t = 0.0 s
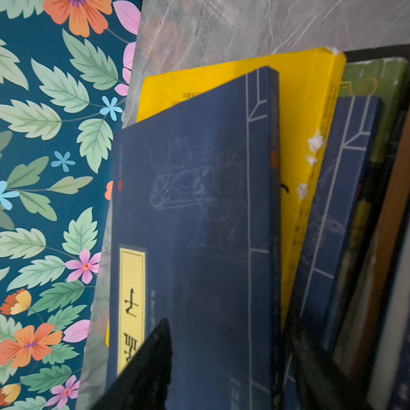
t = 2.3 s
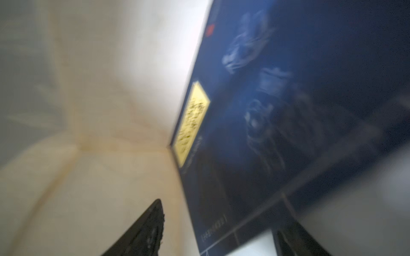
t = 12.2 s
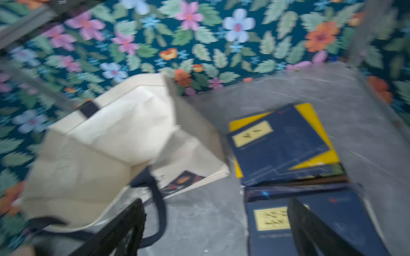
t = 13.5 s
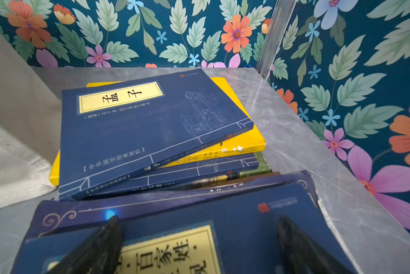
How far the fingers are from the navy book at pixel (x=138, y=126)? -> The fingertips are 11.0cm from the navy book at pixel (x=138, y=126).
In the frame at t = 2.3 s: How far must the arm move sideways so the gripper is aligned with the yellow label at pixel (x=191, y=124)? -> 2.2cm left, more or less.
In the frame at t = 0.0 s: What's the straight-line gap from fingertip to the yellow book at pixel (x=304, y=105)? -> That's about 9.1cm.
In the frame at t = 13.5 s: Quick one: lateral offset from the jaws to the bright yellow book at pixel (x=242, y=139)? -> Estimate: 5.2cm right.
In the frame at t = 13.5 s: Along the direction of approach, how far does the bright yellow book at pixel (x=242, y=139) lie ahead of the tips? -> 9.0cm.
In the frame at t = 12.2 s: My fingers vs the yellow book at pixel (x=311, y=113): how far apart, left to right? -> It comes to 23.5cm right.
